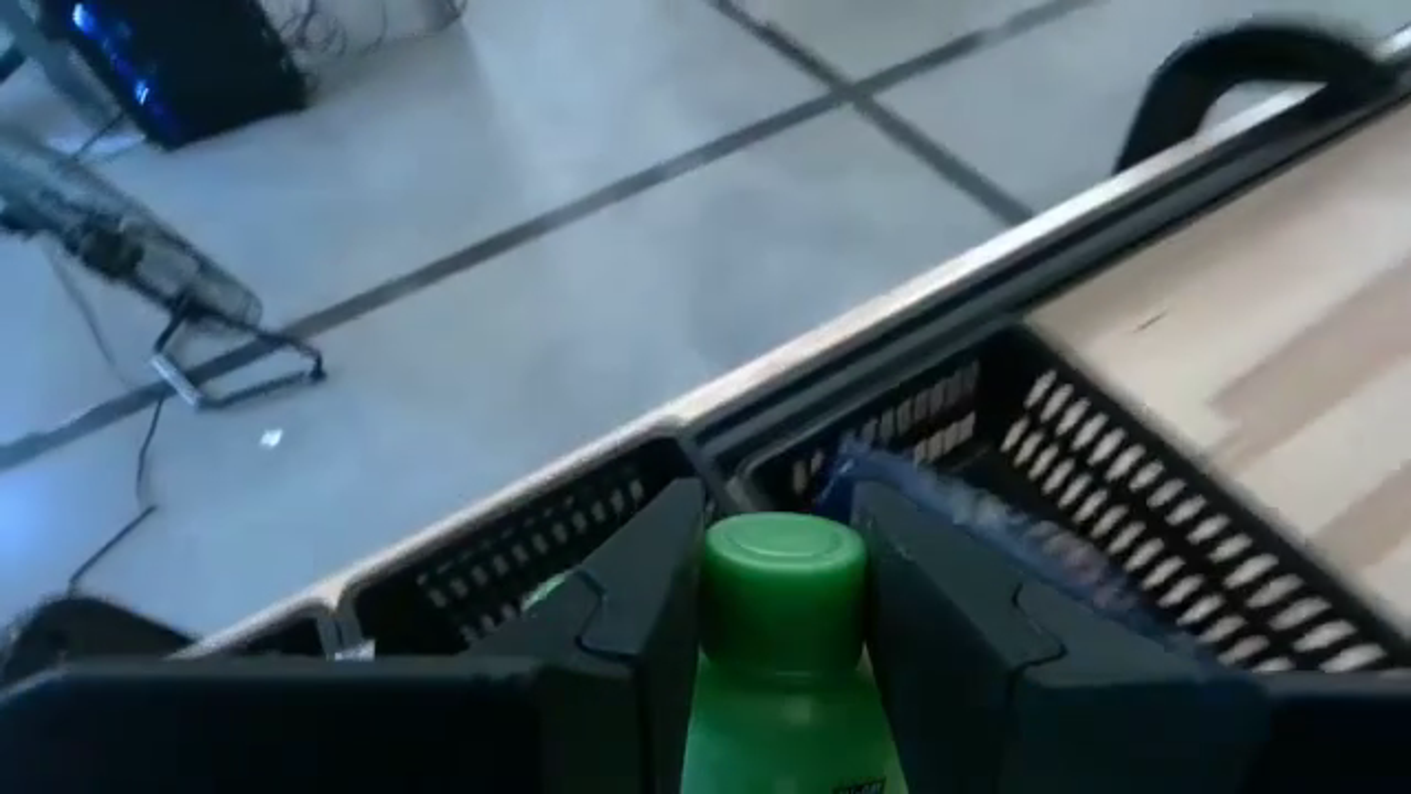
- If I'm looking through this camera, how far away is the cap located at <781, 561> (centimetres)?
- Depth: 8.5 cm.
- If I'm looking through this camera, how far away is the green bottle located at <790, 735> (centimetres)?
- Depth: 8.4 cm.
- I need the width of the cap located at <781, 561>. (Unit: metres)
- It's about 0.019 m across.
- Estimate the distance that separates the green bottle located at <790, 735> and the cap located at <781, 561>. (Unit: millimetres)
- Looks like 20 mm.
